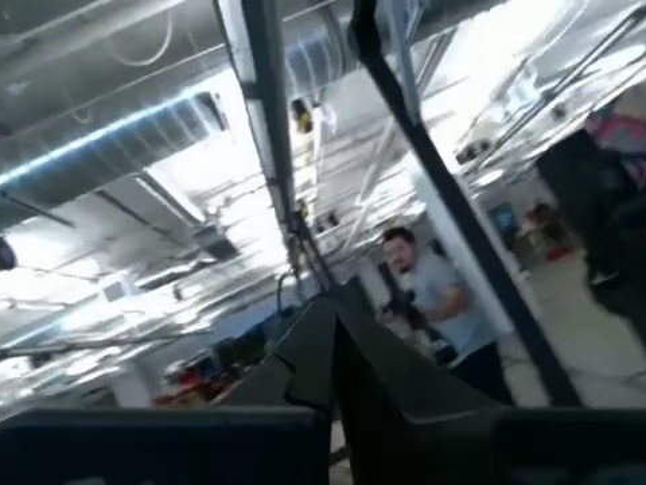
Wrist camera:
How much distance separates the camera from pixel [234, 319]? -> The depth is 5.27 metres.
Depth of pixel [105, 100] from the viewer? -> It's roughly 2.24 metres from the lens.
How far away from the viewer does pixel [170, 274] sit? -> 4.82 metres or so.
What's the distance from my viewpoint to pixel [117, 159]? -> It's about 2.45 metres away.
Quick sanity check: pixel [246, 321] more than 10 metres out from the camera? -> no
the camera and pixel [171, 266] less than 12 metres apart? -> yes
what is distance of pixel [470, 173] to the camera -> That's 4.88 metres.
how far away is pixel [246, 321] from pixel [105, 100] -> Around 3.48 metres, point to point.
